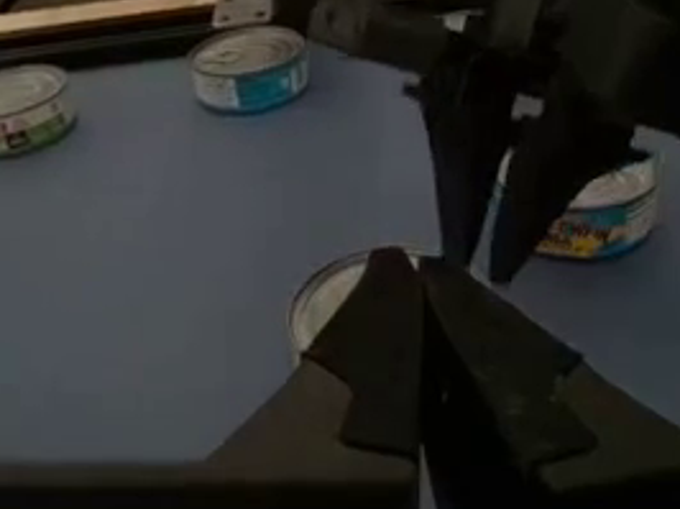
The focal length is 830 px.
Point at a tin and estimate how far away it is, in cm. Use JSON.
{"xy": [249, 62], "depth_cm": 59.2}
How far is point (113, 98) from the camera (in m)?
0.640
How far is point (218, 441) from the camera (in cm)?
33.4
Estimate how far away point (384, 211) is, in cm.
46.6
